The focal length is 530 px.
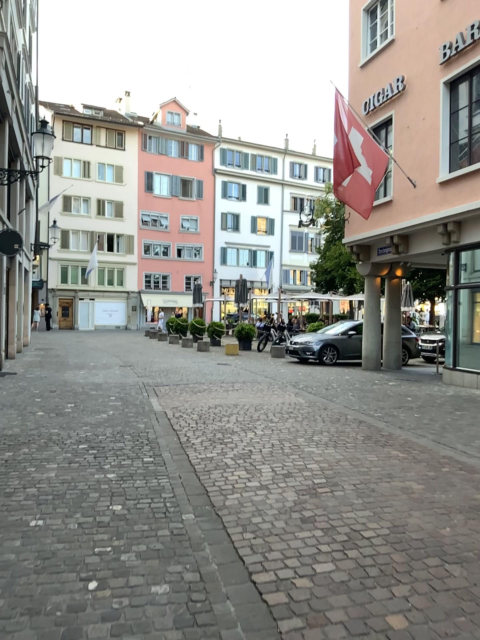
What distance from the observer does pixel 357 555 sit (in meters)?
3.09

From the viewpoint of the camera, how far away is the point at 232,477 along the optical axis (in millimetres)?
4574

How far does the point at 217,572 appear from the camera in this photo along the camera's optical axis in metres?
2.92

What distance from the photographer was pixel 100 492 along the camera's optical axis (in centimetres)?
416

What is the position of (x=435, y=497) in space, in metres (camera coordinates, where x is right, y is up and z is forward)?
(1.50, -1.41, 4.08)

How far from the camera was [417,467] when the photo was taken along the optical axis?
190 inches

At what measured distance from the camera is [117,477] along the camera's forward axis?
4516mm

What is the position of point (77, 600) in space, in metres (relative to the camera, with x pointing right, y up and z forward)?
(-0.78, -1.39, 2.60)

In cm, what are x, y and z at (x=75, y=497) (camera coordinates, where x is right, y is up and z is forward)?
(-123, -139, 402)

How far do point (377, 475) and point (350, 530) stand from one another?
125cm

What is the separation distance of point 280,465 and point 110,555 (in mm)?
2096

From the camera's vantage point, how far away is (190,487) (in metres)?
4.35

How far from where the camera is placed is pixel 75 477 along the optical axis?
4.42 metres

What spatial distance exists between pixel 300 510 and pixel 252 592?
118 centimetres

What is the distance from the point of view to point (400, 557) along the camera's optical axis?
3057 millimetres
